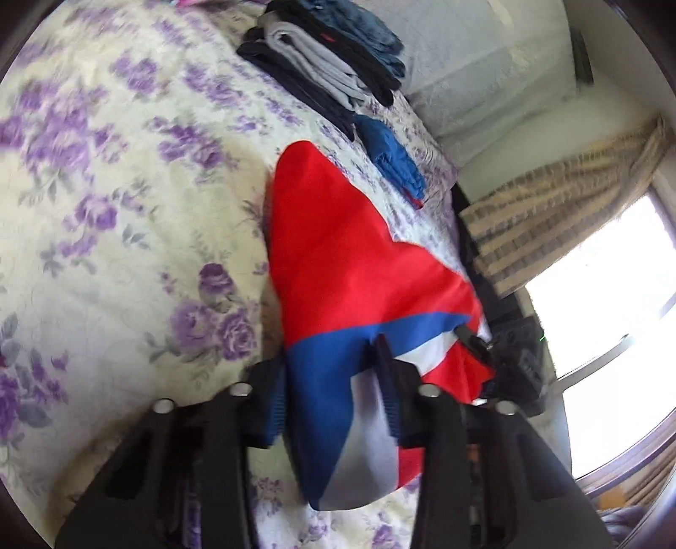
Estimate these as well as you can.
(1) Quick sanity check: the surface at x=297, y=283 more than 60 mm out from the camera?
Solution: yep
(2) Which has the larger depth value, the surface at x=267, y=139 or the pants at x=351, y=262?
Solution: the surface at x=267, y=139
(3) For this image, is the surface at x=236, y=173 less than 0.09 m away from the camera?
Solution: nope
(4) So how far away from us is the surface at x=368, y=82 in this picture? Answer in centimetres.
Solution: 34.1 cm
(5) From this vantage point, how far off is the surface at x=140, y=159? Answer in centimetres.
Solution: 9.0 cm
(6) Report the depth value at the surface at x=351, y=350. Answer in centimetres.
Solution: 11.1 cm
